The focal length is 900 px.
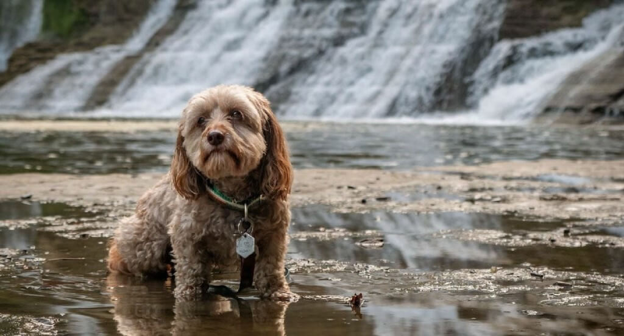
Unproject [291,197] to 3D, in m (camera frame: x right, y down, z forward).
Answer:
(-0.21, 0.30, 9.35)

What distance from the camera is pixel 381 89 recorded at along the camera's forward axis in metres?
33.2

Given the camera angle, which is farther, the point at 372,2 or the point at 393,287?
the point at 372,2

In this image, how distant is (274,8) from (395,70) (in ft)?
38.8

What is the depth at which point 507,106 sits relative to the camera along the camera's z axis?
29.2 m

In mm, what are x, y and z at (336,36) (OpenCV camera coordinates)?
(1064, -5673, 38906)

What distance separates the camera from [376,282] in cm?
519

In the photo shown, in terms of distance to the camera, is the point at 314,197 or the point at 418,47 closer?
the point at 314,197

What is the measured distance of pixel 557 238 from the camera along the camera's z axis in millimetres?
6605

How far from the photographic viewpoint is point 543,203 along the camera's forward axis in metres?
8.66

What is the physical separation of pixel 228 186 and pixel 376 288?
1.04m

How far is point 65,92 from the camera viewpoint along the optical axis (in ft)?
143

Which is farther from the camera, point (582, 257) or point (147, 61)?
point (147, 61)

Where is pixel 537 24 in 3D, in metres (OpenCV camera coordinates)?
(8.38, -5.35, 33.59)

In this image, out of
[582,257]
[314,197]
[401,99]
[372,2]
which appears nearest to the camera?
[582,257]

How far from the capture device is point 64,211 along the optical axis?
323 inches

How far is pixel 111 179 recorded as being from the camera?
36.3 ft

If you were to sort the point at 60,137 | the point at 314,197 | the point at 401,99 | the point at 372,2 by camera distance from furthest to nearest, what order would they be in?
the point at 372,2 → the point at 401,99 → the point at 60,137 → the point at 314,197

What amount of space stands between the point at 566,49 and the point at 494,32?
293 centimetres

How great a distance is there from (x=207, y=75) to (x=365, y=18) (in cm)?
753

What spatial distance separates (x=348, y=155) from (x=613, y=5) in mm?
22346

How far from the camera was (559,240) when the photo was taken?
21.4ft

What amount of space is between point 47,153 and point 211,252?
1147cm
